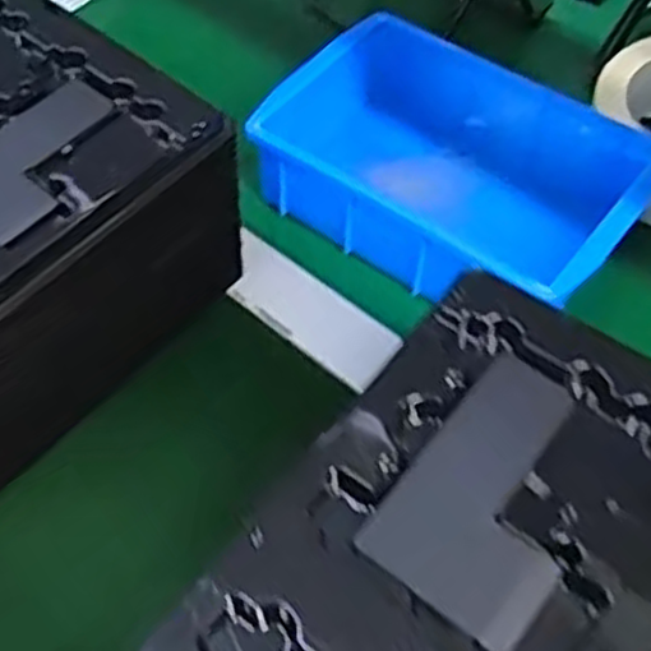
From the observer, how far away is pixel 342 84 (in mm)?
560

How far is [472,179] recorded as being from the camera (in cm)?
58.3

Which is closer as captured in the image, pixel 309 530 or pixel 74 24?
pixel 309 530

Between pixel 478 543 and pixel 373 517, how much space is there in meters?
0.035

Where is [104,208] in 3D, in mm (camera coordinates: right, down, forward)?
(-97, -51, 403)

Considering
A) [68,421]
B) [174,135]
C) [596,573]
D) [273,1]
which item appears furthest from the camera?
[273,1]

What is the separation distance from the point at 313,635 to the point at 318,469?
56 mm

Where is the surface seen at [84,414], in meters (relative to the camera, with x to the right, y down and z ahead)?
(-0.125, 0.046, 0.485)

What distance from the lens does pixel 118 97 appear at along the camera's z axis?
0.443 meters

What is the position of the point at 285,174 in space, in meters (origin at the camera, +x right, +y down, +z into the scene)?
(-0.023, -0.086, 0.529)

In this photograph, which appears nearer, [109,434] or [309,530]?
[309,530]

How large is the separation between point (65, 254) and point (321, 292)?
7.76 inches

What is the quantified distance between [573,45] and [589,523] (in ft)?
1.454

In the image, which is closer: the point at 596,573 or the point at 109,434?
the point at 596,573

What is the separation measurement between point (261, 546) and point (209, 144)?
200 mm

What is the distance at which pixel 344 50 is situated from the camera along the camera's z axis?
1.824 feet

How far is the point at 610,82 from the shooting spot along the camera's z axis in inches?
21.94

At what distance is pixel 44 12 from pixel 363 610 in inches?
13.47

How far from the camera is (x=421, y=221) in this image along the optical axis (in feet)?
1.620

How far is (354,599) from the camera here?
0.309 meters

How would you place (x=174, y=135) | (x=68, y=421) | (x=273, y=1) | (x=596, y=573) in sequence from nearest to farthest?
(x=596, y=573)
(x=174, y=135)
(x=68, y=421)
(x=273, y=1)

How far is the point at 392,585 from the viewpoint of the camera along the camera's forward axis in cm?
31.3

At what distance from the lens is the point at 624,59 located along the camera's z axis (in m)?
0.569
